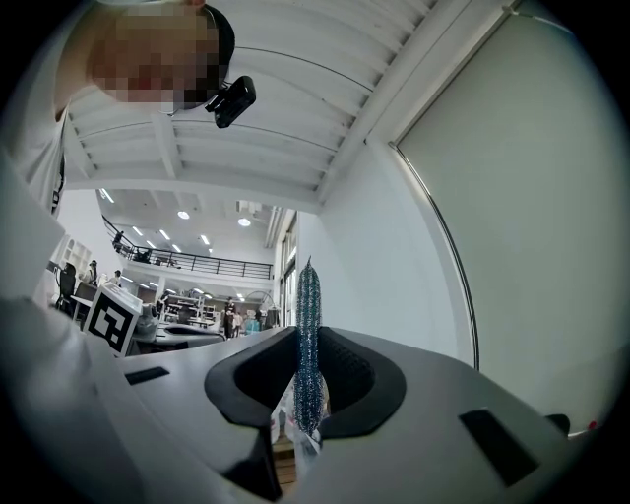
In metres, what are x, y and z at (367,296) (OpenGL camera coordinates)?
(0.383, -0.329, -0.996)

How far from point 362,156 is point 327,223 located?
855 millimetres

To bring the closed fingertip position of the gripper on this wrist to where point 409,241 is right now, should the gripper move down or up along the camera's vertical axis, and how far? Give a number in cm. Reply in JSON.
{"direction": "up", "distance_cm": 10.2}

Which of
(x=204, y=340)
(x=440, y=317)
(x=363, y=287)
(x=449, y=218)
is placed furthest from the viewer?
(x=363, y=287)

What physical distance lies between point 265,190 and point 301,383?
189.5 centimetres

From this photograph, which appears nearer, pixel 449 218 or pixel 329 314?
pixel 449 218

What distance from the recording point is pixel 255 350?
0.065 m

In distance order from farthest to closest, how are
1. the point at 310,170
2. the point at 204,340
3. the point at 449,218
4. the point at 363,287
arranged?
the point at 310,170
the point at 363,287
the point at 449,218
the point at 204,340

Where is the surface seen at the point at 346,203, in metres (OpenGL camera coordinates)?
(0.324, 0.473, -1.433)

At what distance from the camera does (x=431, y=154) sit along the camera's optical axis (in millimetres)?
751

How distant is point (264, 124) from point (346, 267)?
1.557m

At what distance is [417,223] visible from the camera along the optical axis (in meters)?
0.706

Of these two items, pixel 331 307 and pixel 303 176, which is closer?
pixel 331 307

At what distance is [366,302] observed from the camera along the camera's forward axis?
994 mm

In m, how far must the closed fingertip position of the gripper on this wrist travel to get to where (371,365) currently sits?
0.062

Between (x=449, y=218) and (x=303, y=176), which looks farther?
(x=303, y=176)

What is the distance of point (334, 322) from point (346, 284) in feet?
1.336

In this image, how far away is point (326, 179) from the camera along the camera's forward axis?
1.703 m

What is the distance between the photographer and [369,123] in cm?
103.3

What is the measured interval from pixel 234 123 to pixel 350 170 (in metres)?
1.241

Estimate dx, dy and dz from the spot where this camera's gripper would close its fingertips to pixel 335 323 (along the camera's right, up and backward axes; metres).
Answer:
(0.211, -0.640, -1.215)

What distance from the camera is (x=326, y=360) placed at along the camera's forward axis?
88 mm

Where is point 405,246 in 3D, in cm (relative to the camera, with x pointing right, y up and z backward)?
(52.3, 2.2, -77.3)

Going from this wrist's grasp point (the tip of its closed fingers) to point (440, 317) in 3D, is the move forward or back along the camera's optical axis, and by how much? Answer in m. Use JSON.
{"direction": "forward", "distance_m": 0.409}

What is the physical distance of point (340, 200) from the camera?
1.555 meters

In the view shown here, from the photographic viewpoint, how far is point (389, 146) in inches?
40.83

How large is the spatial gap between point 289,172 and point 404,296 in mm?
1740
